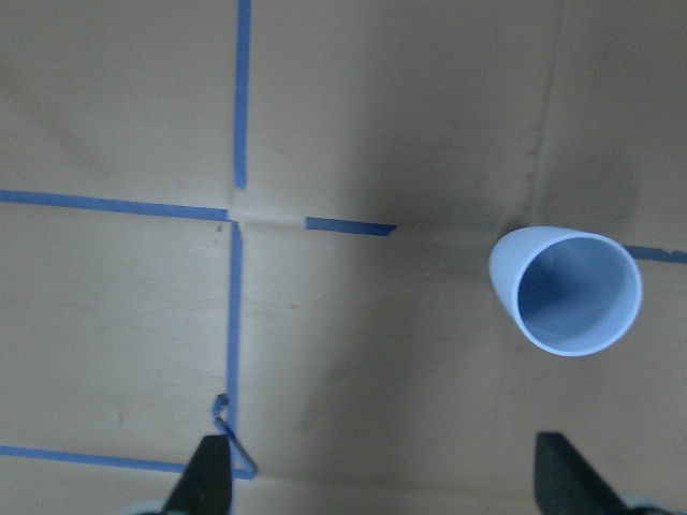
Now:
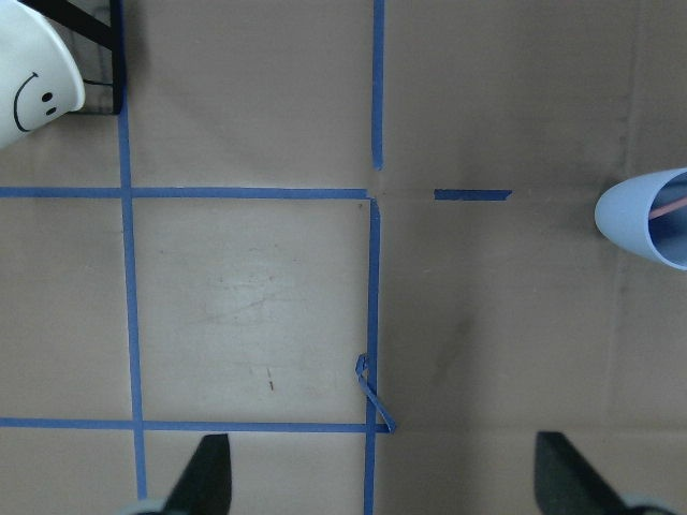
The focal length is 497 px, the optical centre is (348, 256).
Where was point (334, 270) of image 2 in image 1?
[190, 300]
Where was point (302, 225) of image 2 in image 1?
[153, 246]
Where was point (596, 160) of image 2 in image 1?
[497, 197]
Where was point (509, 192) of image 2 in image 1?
[392, 227]
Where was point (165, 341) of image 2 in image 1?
[4, 361]
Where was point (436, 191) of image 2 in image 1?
[308, 219]
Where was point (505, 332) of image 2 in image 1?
[381, 383]
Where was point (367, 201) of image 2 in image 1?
[227, 223]
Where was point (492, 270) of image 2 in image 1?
[369, 314]
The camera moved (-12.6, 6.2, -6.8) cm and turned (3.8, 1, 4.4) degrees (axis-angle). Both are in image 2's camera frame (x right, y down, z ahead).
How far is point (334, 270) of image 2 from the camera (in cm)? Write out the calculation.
In image 1: (190, 300)
Lens distortion: small
Corrected for the turn = (190, 300) rotated by (-3.8, -1, -4.4) degrees = (184, 346)
Parallax in x = 184 − 334 = -150 px
Pixels from centre = 184 − 348 = -164 px
Depth = (focal length × move right − pixels from centre × move ahead) / parallax = (497 × (-12.6) − (-164) × (-6.8)) / (-150) = (-6262.2 − 1115.2) / (-150) = -7377.4 / (-150) = 49.2 cm
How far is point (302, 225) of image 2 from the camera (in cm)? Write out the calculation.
In image 1: (153, 246)
Lens distortion: small
Corrected for the turn = (153, 246) rotated by (-3.8, -1, -4.4) degrees = (144, 294)
Parallax in x = 144 − 302 = -158 px
Pixels from centre = 144 − 348 = -204 px
Depth = (focal length × move right − pixels from centre × move ahead) / parallax = (497 × (-12.6) − (-204) × (-6.8)) / (-158) = (-6262.2 − 1387.2) / (-158) = -7649.4 / (-158) = 48.4 cm
